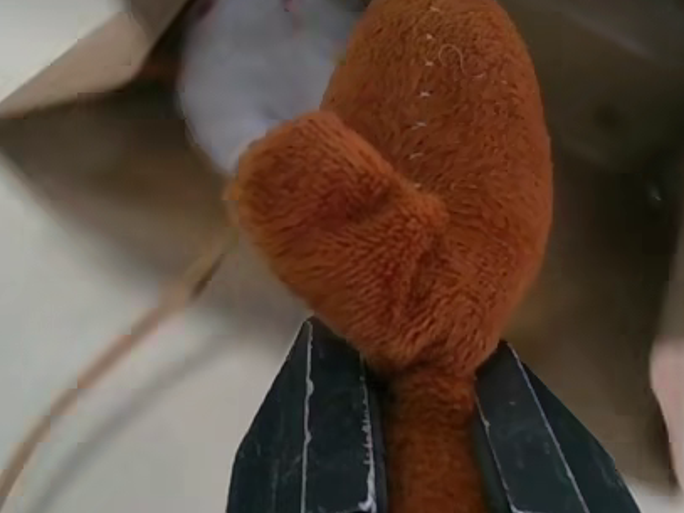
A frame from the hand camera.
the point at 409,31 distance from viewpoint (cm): 9
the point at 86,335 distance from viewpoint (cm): 17
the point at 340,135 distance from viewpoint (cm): 7
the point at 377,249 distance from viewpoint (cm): 7
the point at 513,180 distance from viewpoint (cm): 8
